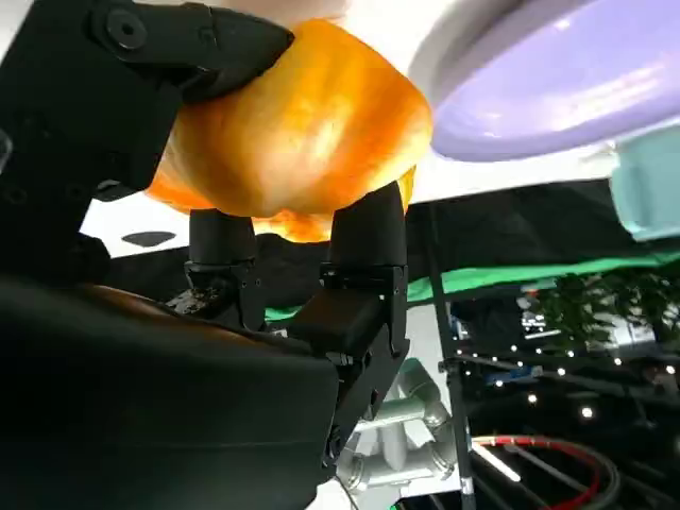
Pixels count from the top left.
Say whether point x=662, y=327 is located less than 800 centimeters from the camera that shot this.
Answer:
yes
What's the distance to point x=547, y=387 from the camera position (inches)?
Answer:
Maybe 189.5 inches.
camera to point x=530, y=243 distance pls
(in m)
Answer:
Point x=530, y=243 sits about 0.881 meters away.
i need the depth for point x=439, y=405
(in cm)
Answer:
I'd say 137.1 centimeters.
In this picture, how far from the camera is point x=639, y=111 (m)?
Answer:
That's 0.279 meters.
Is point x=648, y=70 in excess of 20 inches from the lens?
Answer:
no
